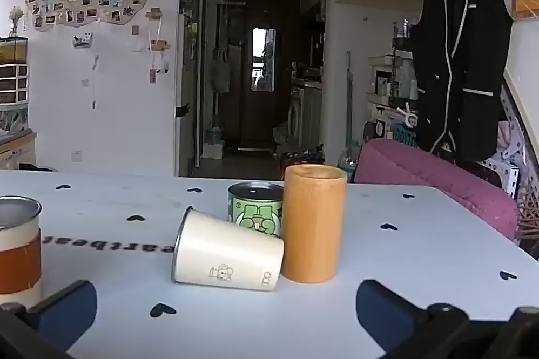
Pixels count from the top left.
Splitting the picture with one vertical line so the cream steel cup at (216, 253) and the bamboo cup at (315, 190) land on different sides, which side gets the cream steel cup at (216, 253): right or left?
Left
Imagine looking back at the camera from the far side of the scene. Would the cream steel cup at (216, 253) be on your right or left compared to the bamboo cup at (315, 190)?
Right
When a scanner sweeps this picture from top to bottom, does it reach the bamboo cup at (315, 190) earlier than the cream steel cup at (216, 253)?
Yes
